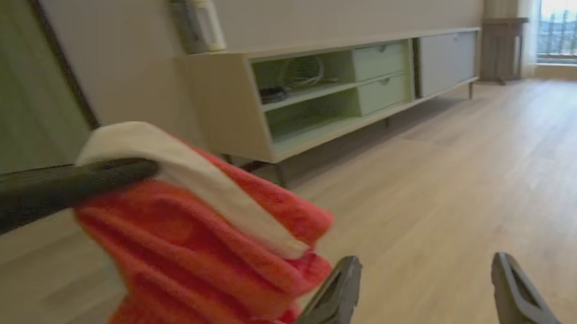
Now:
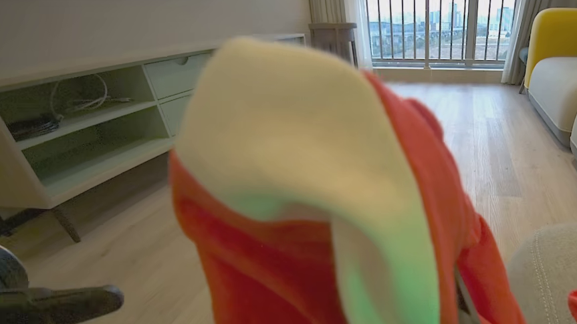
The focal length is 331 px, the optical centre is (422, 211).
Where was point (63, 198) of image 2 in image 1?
[283, 156]
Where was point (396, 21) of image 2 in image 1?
[570, 15]
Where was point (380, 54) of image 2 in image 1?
[546, 50]
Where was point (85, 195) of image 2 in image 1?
[292, 156]
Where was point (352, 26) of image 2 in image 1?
[524, 21]
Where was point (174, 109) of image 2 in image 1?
[369, 92]
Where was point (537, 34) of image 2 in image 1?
out of view
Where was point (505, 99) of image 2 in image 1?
out of view
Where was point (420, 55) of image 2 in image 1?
out of view
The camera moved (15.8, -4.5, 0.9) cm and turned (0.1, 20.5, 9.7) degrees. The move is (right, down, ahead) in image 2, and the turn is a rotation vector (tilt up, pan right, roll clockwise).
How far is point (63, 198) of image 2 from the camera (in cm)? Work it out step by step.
Same point in image 1: (283, 156)
Lens distortion: too large to triangulate
Depth ~ 100.0 cm
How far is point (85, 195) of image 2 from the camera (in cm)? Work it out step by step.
Same point in image 1: (292, 156)
Lens distortion: too large to triangulate
Depth ~ 138.0 cm
